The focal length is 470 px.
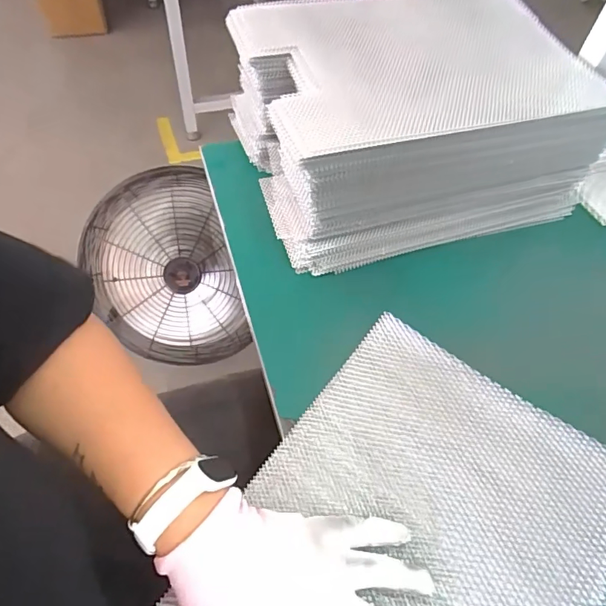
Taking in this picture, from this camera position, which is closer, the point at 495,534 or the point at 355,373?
the point at 495,534

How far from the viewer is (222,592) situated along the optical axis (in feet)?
0.942

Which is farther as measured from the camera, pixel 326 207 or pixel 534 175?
pixel 534 175

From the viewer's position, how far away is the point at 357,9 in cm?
52.3

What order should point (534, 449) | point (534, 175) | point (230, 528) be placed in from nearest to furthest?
point (230, 528) < point (534, 449) < point (534, 175)

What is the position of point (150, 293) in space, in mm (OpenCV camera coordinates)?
(-336, -22, 1033)

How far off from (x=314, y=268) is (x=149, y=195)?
68.1cm

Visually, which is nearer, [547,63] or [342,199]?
[342,199]

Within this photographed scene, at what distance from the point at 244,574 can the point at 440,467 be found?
6.91 inches

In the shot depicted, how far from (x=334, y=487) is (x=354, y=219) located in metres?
0.244

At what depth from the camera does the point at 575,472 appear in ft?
1.228

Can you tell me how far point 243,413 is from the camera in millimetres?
508

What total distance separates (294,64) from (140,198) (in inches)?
26.00

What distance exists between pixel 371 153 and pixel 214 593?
34.6 centimetres

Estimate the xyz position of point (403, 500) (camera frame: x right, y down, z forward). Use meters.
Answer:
(0.078, 0.155, 0.366)

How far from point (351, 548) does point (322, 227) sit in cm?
27.3

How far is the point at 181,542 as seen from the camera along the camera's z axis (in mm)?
289

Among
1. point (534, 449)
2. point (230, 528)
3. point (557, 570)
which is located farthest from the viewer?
point (534, 449)

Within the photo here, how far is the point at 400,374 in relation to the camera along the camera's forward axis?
0.419 m

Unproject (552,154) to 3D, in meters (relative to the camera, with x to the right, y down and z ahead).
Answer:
(0.254, -0.151, 0.474)

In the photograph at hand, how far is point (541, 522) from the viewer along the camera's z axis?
0.357m

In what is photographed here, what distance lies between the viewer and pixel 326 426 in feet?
1.291

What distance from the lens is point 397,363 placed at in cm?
42.4
